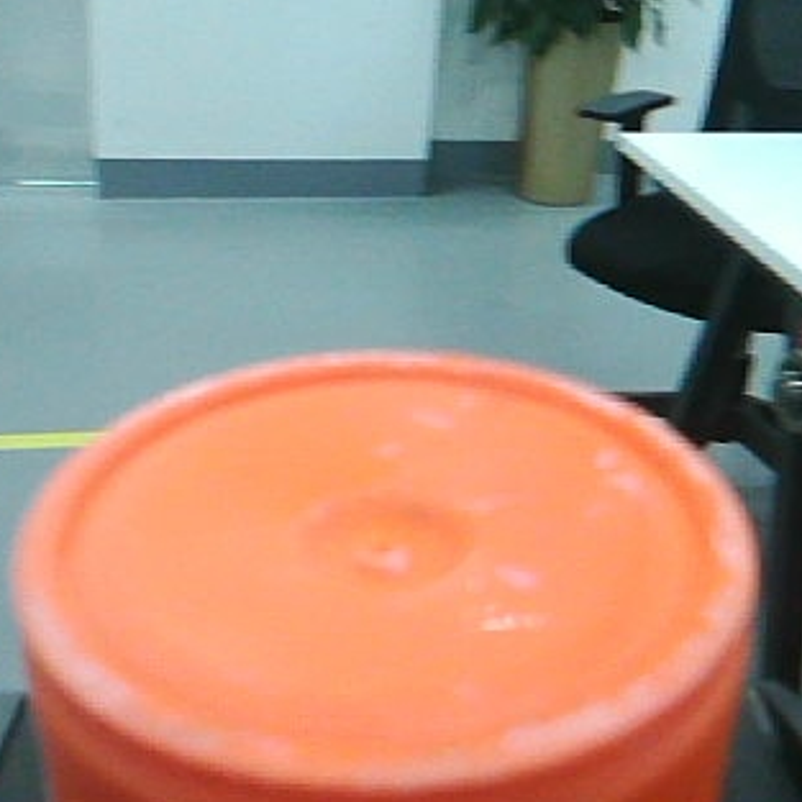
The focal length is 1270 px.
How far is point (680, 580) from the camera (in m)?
0.08
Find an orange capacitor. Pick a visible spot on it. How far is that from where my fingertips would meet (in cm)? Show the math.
Where the fingertips would meet: at (370, 740), depth ≈ 12.0 cm
Orange capacitor: at (385, 623), depth ≈ 7.8 cm
Forward = object depth − fingertip depth = 7.8 − 12.0 = -4.2 cm
Right of the fingertips ≈ 0.1 cm
Down from the fingertips ≈ -1.8 cm
Straight-line distance = √(forward² + right² + down²) = √((-4.2)² + 0.1² + (-1.8)²) = 4.6 cm
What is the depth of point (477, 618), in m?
0.08
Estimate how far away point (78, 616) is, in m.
0.08
